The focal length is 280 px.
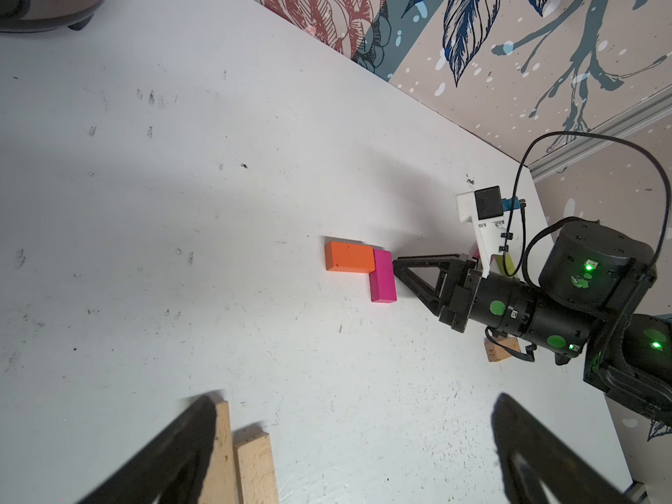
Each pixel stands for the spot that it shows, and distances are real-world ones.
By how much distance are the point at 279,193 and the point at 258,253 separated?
0.234 feet

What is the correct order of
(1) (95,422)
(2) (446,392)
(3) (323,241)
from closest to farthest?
1. (1) (95,422)
2. (3) (323,241)
3. (2) (446,392)

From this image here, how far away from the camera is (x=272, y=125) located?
13.55 inches

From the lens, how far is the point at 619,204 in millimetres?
639

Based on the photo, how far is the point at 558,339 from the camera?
10.57 inches

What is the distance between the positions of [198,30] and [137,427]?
14.63 inches

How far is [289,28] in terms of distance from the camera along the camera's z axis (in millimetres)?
417

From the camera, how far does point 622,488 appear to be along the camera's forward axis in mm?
515

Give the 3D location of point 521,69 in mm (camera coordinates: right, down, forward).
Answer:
(379, -349, 549)

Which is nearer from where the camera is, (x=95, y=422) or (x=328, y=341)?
(x=95, y=422)

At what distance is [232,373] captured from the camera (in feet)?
0.793

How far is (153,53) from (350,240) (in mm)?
273

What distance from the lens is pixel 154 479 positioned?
0.070 meters

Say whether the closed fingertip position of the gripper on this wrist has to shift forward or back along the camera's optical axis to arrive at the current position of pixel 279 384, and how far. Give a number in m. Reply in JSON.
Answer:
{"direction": "forward", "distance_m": 0.162}

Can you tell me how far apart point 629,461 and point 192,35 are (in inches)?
41.51

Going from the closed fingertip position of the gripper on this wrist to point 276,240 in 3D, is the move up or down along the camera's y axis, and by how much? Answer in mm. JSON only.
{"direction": "up", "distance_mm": 60}

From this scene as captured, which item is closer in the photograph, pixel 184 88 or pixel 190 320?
pixel 190 320

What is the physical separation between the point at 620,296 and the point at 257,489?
32.6 cm

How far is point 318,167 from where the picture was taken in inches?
14.22

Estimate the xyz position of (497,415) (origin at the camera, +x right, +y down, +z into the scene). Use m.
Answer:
(0.053, 0.050, 0.090)

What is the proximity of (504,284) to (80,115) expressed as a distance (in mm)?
419

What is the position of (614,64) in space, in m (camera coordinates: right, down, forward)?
(0.574, -0.360, 0.539)

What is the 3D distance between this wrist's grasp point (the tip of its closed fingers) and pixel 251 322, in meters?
0.184

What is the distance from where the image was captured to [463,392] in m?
0.372

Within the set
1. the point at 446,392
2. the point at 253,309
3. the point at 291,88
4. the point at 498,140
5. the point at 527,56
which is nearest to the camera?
the point at 253,309

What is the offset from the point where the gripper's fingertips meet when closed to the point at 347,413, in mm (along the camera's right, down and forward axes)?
(6, 100, 184)
